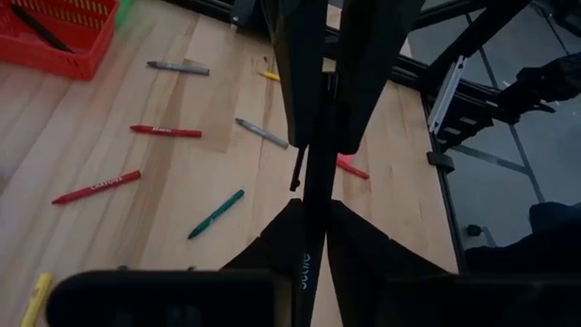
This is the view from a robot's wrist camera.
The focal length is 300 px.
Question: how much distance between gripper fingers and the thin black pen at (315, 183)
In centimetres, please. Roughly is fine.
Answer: approximately 2 cm

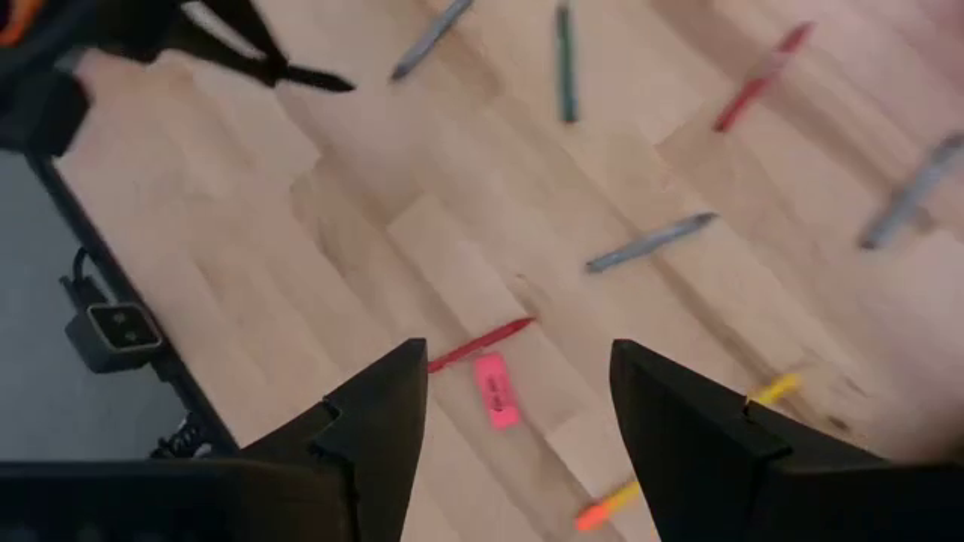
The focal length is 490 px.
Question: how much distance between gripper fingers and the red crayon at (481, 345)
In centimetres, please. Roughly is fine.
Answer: approximately 24 cm

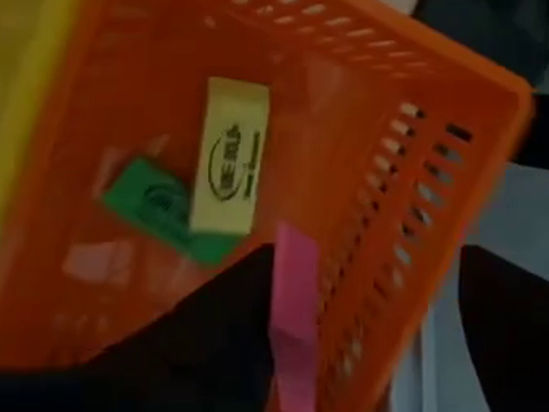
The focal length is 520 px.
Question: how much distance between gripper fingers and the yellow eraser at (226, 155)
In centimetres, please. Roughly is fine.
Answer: approximately 8 cm

